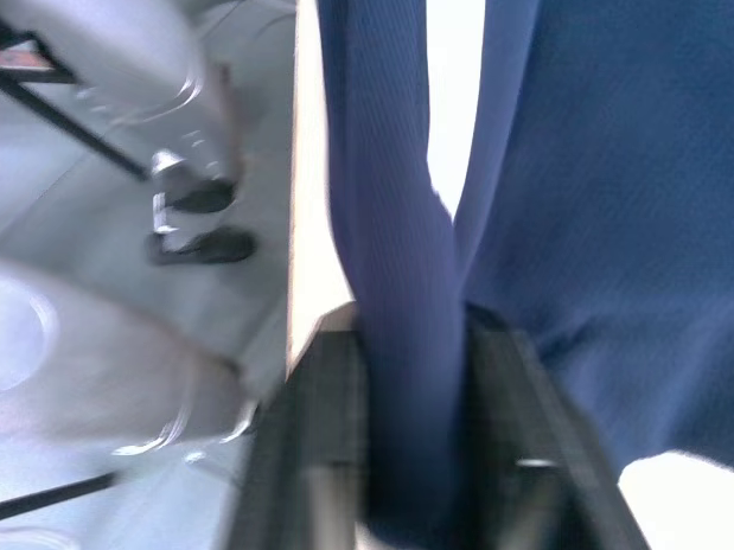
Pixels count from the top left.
[request] Along the viewing direction, how far away is the spot at pixel <465, 408>?
(a) 7 centimeters (b) 13 centimeters
[reply] (a)
[request] Along the viewing direction, how far away is the spot at pixel <412, 258>?
(a) 7 centimeters (b) 3 centimeters
[reply] (a)
[request] Along the viewing direction, how far away is the spot at pixel <472, 323>?
(a) 22 centimeters (b) 13 centimeters (c) 7 centimeters (d) 4 centimeters
[reply] (c)
[request] Along the viewing direction, how far away is the spot at pixel <13, 415>?
(a) 50 centimeters (b) 24 centimeters
[reply] (b)
[request] Along the viewing direction, how far away is the spot at pixel <489, 358>?
(a) 7 centimeters (b) 13 centimeters
[reply] (a)
[request] Along the viewing direction, how far away is the spot at pixel <348, 317>?
(a) 12 centimeters (b) 7 centimeters
[reply] (b)
